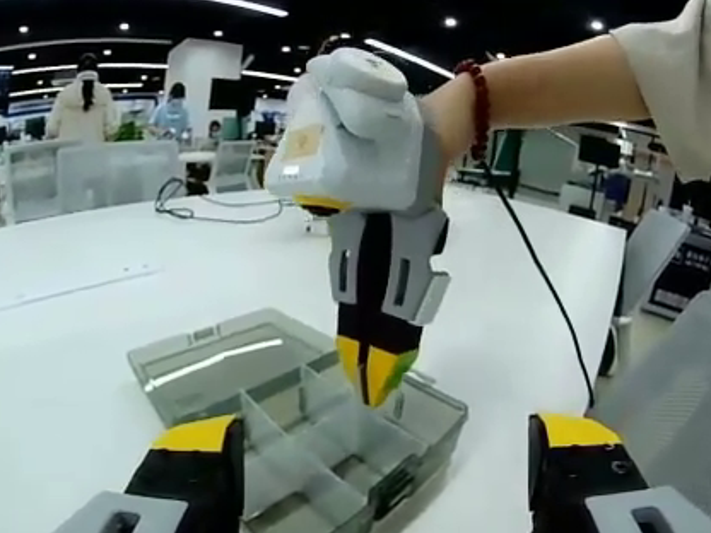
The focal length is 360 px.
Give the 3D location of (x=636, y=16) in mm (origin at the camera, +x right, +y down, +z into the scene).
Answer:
(3050, -2809, 2317)

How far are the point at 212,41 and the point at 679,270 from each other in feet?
21.882

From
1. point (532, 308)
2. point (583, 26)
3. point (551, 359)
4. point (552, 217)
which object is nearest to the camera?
point (551, 359)

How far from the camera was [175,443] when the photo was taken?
80mm

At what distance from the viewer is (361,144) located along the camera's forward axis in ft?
0.495

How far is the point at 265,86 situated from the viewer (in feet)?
18.101

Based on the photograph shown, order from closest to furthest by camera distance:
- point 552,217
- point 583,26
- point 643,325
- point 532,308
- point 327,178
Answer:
point 327,178
point 532,308
point 552,217
point 643,325
point 583,26

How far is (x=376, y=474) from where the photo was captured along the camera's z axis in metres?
0.218

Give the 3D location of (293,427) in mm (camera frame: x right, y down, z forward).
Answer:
(-50, 124, 256)

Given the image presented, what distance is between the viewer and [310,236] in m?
0.754

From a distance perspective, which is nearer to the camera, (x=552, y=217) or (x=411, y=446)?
(x=411, y=446)

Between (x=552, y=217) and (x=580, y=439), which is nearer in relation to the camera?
(x=580, y=439)

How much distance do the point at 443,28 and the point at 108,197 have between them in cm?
487.7

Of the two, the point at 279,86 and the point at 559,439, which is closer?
the point at 559,439

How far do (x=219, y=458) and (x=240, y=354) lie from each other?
9.11 inches

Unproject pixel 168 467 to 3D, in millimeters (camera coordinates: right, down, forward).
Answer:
(-47, 49, 70)

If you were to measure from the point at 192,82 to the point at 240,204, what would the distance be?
498.8 centimetres

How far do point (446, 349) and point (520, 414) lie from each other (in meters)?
0.121

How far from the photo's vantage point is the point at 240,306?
1.438 ft

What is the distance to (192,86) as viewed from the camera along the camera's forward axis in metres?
4.651

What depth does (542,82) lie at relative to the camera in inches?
6.96

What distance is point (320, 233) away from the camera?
782 mm

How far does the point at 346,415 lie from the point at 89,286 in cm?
44.5
